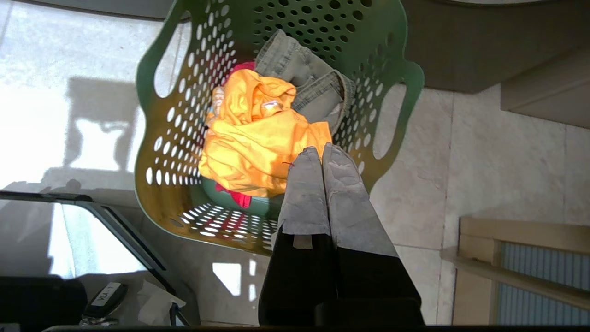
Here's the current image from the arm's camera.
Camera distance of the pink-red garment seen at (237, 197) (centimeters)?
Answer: 61.2
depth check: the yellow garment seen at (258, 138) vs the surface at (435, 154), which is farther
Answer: surface at (435, 154)
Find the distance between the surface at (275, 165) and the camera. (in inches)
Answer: 19.3
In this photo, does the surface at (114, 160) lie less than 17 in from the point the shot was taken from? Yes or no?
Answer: No
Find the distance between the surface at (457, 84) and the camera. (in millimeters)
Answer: 701
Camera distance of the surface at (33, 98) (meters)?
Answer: 0.611
